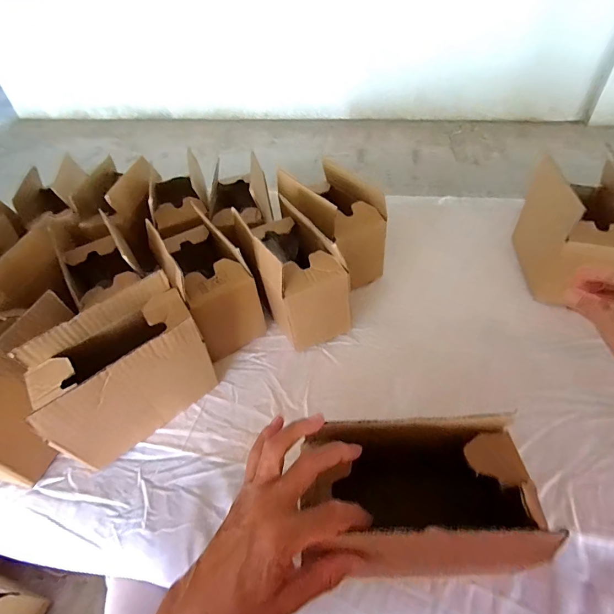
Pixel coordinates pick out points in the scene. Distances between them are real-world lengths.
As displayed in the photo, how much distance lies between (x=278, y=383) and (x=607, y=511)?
39.4 centimetres

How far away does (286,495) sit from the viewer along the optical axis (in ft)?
0.820

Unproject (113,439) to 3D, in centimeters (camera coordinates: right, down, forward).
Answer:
(-22.7, 15.6, 42.7)

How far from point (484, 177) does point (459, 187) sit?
0.189 meters

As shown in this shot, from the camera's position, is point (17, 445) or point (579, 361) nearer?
point (17, 445)

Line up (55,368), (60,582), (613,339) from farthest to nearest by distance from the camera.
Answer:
(60,582), (55,368), (613,339)

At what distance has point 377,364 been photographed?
535 millimetres

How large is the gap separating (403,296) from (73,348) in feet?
1.612

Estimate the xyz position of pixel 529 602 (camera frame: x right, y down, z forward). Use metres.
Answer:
(0.204, 0.272, 0.333)

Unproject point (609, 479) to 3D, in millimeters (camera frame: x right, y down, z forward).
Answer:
(331, 189, 397)

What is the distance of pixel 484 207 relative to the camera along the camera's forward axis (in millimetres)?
789

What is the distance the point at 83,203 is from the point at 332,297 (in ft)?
1.692

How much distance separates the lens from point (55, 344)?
1.305 ft

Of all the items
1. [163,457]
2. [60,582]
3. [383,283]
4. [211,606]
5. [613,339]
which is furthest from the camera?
[60,582]

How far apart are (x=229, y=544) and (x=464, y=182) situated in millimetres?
2508

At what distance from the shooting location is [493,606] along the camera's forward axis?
0.334 m

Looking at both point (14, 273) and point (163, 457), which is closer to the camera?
point (163, 457)

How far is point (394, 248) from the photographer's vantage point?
27.60 inches

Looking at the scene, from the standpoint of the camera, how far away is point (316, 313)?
1.671 ft

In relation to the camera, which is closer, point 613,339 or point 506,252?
point 613,339

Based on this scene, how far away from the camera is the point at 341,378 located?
514 millimetres

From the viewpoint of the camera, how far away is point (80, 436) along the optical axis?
0.383 metres

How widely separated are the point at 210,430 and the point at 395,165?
2.642m
